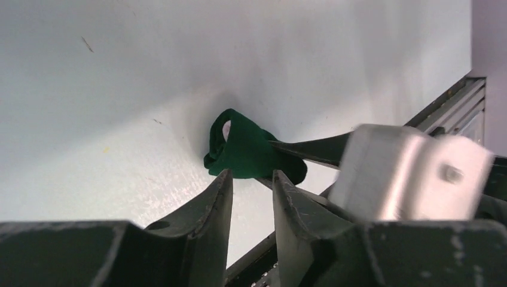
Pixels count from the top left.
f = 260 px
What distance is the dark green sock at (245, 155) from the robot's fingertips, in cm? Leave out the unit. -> 6.4
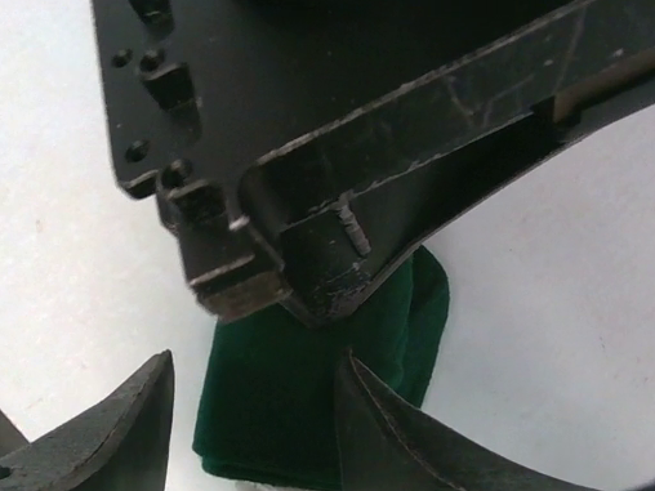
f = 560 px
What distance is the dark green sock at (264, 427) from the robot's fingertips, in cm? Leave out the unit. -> 1.7
